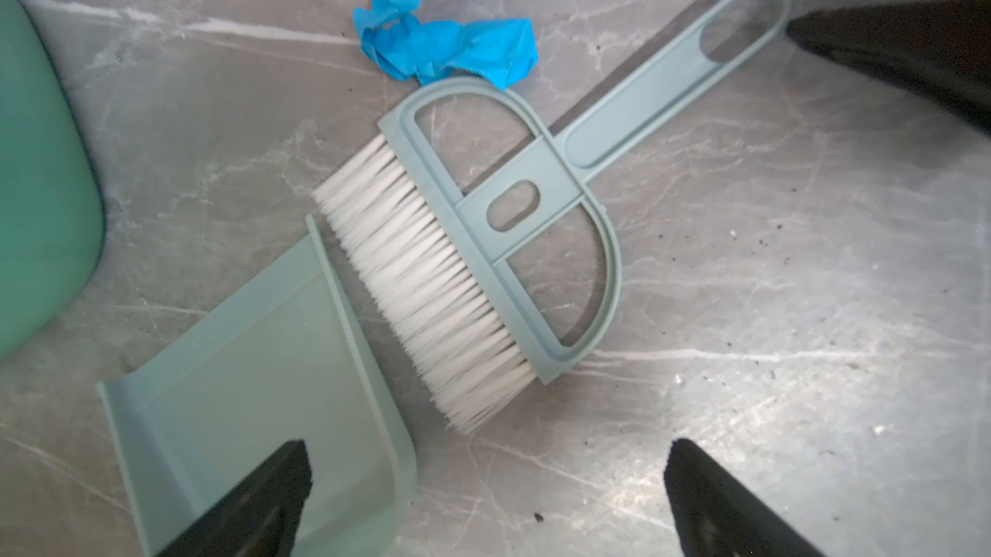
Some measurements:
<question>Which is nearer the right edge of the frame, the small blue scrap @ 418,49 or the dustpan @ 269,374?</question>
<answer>the small blue scrap</answer>
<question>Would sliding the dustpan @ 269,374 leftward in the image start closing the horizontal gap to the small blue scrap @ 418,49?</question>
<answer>no</answer>
